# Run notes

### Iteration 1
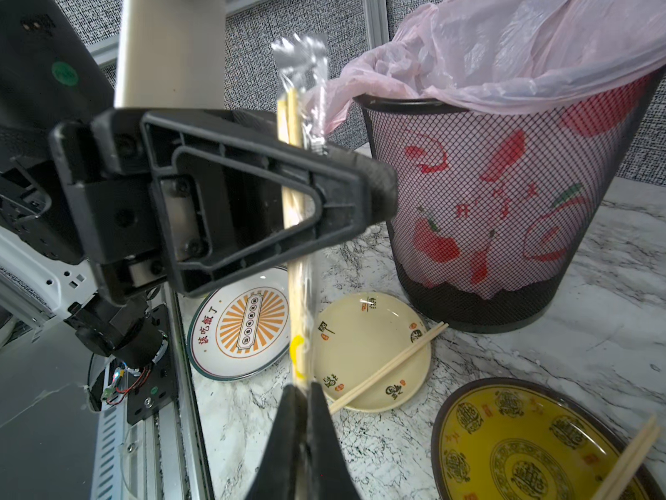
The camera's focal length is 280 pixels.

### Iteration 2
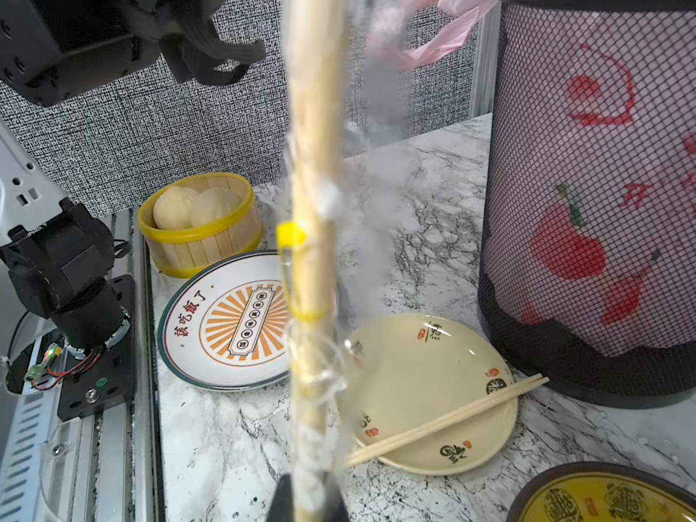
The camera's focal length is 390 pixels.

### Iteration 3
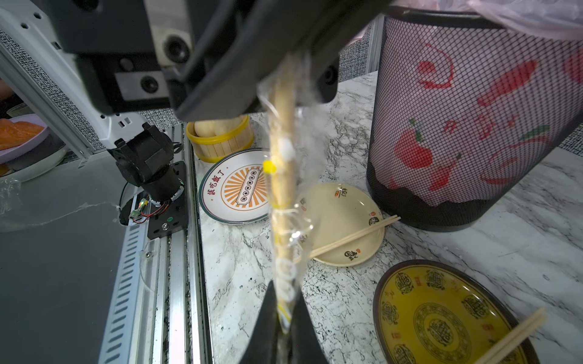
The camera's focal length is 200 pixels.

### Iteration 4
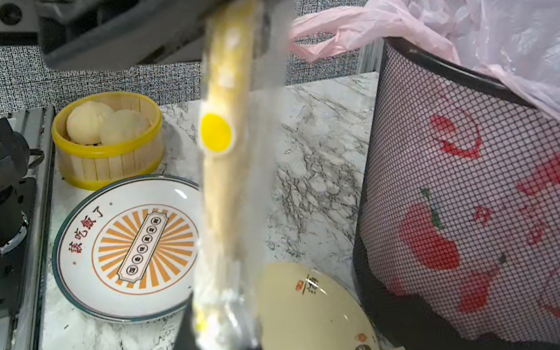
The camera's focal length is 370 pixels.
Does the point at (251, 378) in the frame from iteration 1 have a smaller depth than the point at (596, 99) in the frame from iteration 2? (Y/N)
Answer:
N.
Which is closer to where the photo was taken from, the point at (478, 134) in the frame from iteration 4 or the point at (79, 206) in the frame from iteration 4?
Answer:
point at (478, 134) in the frame from iteration 4
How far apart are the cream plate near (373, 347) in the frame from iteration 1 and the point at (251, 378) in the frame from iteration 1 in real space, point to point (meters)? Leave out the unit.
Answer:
0.172
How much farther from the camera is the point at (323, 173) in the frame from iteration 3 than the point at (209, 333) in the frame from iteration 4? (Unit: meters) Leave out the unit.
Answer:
0.375
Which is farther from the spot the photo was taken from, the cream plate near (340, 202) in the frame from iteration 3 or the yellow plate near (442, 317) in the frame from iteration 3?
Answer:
cream plate
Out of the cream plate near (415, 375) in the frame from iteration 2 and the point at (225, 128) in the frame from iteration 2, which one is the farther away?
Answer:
point at (225, 128) in the frame from iteration 2
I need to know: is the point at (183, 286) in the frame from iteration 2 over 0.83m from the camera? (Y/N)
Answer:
N.
